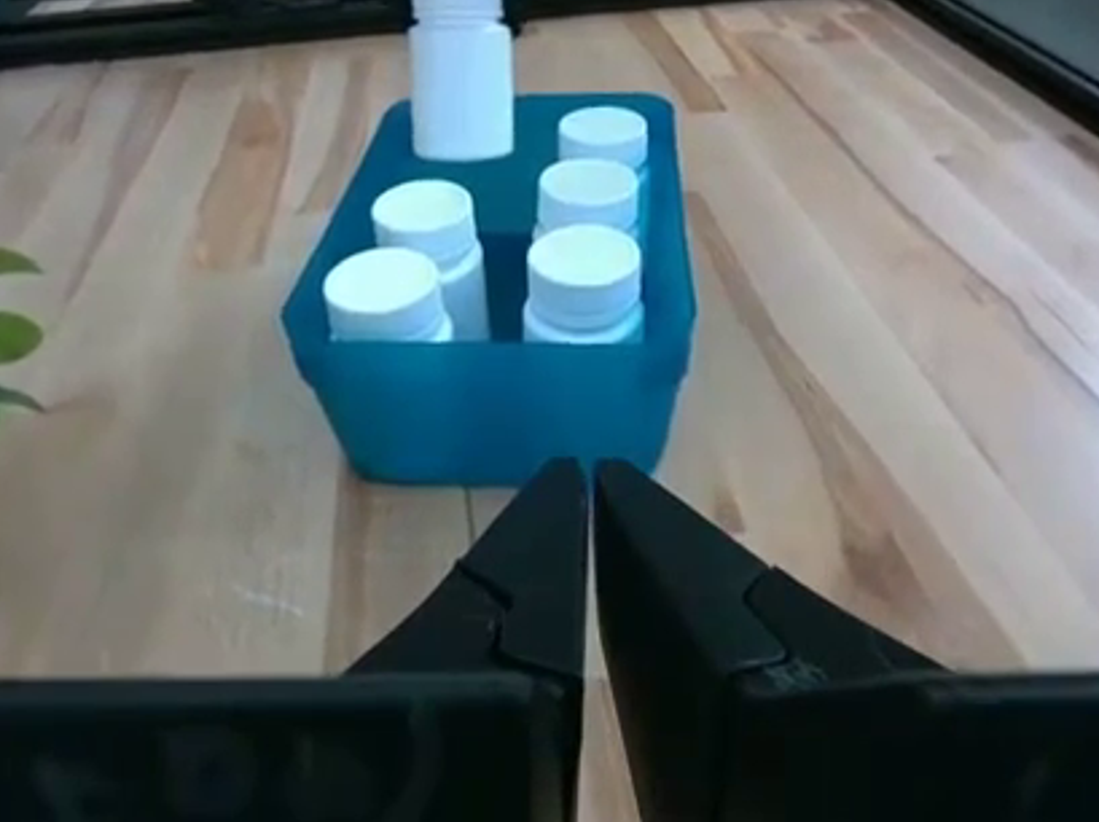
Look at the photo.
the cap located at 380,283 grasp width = 35 mm.
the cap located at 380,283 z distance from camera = 272 mm.
